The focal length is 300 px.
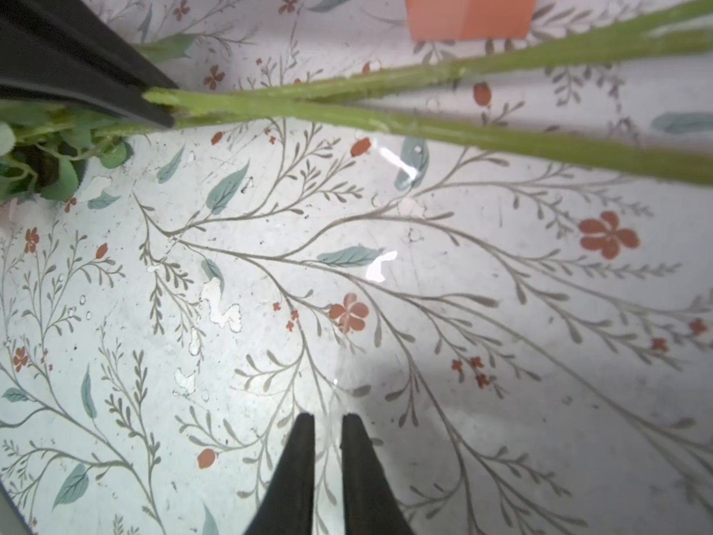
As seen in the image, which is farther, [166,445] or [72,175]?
[72,175]

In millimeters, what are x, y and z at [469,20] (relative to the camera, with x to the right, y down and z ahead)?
(41, -86, 115)

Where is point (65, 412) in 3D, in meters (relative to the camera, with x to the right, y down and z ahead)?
(-0.174, 0.081, 0.164)

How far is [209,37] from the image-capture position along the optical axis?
0.169 meters

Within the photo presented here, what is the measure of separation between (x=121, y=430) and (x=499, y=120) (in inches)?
8.88

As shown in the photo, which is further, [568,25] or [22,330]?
[22,330]

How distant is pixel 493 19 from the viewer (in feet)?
0.370

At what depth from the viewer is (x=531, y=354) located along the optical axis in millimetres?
104

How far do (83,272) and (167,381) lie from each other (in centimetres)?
9.8

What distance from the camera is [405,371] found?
11.4cm

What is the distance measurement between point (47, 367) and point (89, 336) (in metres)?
0.042

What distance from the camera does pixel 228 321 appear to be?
5.48 inches

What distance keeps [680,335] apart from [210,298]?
0.173 metres

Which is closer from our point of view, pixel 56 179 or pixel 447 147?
pixel 447 147

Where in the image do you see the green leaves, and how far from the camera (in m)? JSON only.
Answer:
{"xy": [63, 178], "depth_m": 0.176}

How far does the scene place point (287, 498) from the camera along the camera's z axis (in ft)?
0.204

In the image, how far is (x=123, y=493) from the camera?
14.5cm

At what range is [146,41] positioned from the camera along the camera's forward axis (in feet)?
0.611
